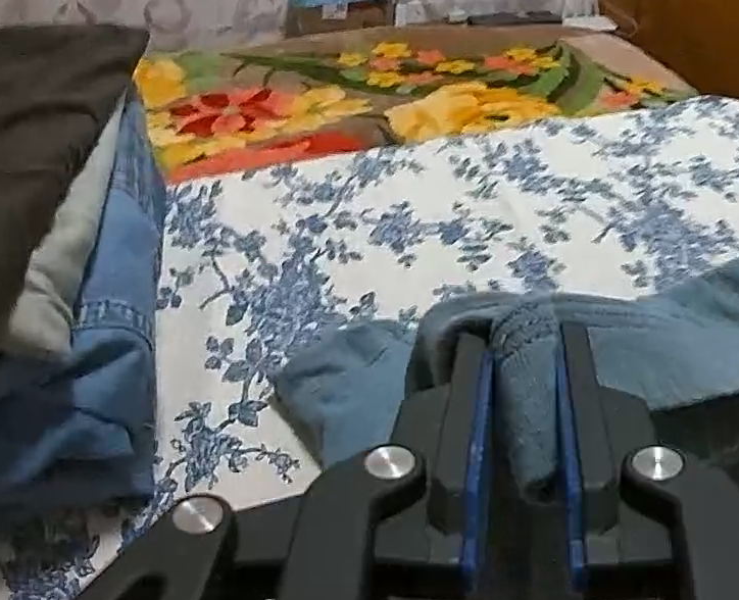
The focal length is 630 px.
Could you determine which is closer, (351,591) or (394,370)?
(351,591)

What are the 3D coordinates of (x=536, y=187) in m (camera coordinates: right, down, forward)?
(0.109, -0.073, 0.396)

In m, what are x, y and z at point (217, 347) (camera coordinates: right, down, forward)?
(-0.076, 0.025, 0.308)

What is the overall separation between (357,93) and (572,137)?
2.634 ft

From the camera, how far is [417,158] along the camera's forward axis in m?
0.425

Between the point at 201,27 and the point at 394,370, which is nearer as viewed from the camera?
the point at 394,370

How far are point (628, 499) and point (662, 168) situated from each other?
1.280ft

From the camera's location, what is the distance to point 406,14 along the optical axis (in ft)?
6.582

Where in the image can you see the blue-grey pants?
(737, 330)

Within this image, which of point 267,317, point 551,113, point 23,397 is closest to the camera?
point 23,397

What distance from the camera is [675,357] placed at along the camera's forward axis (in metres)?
0.136

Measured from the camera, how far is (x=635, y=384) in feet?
0.428

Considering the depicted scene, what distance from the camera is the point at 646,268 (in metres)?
0.327

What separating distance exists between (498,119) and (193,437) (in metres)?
0.921

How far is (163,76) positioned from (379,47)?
19.31 inches

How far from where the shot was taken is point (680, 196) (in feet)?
1.231

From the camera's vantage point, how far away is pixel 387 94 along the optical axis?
1.167 m

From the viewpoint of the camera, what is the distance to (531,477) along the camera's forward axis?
0.109 metres
